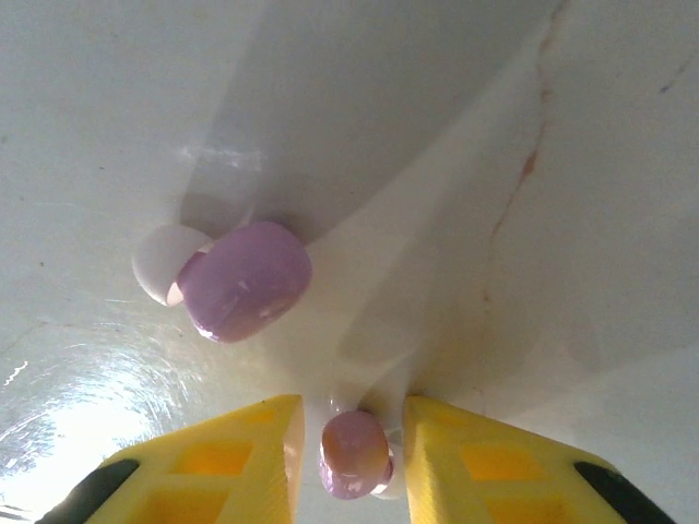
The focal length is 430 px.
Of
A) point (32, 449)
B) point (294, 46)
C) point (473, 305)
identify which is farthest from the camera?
point (32, 449)

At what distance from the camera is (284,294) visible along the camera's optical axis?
61 millimetres

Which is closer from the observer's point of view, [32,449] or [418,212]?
[418,212]

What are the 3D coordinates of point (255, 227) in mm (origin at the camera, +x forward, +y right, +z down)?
(62, -13, -5)

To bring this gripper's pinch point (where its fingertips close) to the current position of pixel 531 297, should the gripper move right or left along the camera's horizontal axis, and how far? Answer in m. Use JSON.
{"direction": "right", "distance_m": 0.027}

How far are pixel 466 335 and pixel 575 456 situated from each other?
2.4 centimetres

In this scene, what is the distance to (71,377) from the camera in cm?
10.7

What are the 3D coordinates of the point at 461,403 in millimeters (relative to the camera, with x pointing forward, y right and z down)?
(87, 24, 29)

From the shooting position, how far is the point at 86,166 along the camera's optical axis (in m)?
0.064

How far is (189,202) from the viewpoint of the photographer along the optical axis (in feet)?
0.215

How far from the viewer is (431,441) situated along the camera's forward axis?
7.0cm

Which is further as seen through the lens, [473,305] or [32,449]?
[32,449]

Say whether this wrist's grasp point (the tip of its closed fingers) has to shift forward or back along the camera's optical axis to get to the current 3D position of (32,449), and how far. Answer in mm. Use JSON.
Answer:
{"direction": "forward", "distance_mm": 51}

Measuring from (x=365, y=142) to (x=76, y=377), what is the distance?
98 mm

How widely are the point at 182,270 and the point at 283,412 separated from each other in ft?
0.113

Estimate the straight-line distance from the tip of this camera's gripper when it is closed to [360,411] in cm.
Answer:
0.2

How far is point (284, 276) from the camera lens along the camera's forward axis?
2.39 inches

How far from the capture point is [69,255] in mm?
78

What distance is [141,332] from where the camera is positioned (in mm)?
90

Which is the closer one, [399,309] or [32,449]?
[399,309]

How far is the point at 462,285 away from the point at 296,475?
0.171 feet

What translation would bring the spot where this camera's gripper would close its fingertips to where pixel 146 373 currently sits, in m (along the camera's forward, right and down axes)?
(0.006, -0.049, -0.007)

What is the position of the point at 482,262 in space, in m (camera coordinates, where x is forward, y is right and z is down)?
(0.064, 0.020, 0.000)

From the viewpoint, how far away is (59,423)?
0.127m

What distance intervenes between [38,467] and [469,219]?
181 mm

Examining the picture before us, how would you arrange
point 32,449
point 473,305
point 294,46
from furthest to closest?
1. point 32,449
2. point 473,305
3. point 294,46

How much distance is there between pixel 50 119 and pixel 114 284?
0.032m
